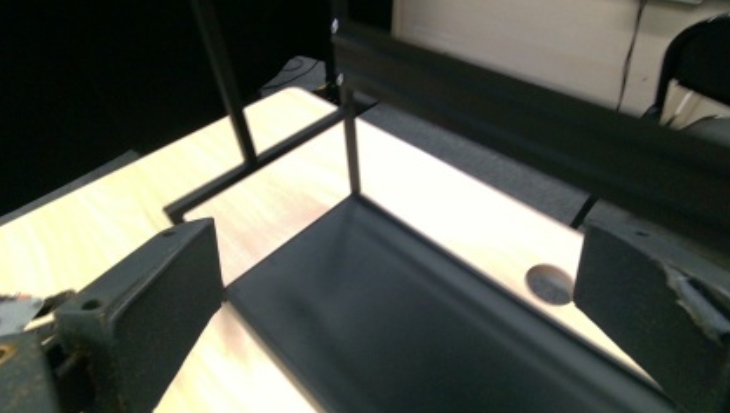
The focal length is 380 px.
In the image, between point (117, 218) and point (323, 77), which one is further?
point (323, 77)

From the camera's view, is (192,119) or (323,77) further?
(323,77)

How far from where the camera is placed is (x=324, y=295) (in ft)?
1.251

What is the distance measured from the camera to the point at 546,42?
1468 millimetres

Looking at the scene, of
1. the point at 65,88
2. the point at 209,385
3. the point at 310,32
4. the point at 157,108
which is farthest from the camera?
the point at 310,32

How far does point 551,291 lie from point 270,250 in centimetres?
30.0

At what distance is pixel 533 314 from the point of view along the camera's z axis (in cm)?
35.9

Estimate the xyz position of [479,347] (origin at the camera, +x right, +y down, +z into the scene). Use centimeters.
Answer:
(10.3, 12.6, 33.8)

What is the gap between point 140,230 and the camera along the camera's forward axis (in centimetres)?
45.3

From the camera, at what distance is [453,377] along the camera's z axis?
320mm

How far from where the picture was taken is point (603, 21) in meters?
1.310

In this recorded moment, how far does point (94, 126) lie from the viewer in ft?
3.939

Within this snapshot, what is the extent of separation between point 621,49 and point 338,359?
1528mm

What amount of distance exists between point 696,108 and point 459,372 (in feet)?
3.998

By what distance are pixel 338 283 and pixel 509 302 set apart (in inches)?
6.68

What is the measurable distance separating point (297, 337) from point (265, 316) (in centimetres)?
4.0

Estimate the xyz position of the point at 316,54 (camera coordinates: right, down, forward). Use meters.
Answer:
(-0.233, -0.723, 1.804)

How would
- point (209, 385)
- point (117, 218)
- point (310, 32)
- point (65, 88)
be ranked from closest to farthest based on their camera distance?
point (209, 385) < point (117, 218) < point (65, 88) < point (310, 32)

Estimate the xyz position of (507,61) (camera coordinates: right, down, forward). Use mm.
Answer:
(607, -615, 1607)

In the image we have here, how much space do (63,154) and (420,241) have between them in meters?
1.275

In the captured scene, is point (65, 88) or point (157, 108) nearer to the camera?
point (65, 88)

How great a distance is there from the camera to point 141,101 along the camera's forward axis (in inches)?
49.59

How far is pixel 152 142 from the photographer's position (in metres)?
1.370
